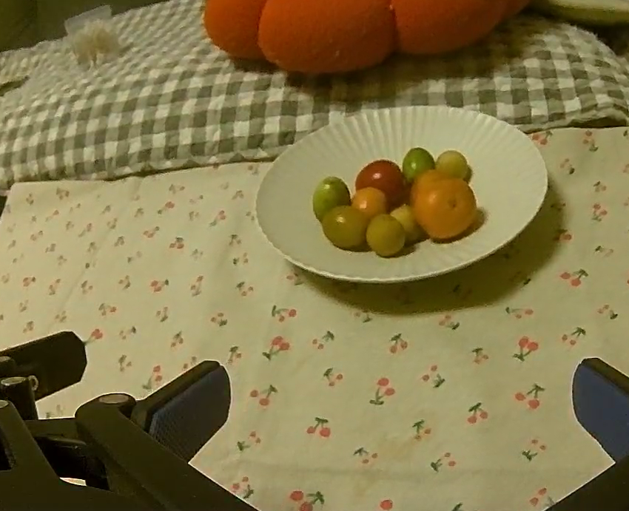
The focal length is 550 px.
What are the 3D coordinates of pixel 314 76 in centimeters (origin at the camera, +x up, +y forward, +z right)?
(17.4, 52.1, -0.3)

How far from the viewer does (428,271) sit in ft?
1.048

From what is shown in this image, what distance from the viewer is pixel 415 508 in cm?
24.4

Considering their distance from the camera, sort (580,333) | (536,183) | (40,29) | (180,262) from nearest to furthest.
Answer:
(580,333) → (536,183) → (180,262) → (40,29)

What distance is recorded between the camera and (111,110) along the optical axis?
56.7 centimetres

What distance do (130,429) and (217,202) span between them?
1.341 ft

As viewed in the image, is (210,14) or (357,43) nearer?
(357,43)

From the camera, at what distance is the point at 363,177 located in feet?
1.380

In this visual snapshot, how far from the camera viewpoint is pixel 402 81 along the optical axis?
49.7 centimetres

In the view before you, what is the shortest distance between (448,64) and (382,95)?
7.2 centimetres

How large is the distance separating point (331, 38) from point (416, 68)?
95mm

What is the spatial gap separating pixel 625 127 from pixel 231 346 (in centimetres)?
36.1

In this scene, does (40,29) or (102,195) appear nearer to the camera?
(102,195)

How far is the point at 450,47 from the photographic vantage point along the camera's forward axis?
46.9 cm

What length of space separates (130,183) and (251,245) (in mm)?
199

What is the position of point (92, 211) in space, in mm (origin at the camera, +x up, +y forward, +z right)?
(43, 533, -228)

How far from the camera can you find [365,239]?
37.1 cm

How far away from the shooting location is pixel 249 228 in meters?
0.444

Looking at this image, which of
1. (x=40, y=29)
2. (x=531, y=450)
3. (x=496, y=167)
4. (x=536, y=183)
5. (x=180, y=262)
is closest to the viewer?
(x=531, y=450)

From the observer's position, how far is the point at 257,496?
0.269 m

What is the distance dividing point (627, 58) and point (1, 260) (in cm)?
74.0

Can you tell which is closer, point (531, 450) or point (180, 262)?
point (531, 450)

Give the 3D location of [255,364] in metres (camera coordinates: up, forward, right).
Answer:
(-0.068, 0.340, -0.038)
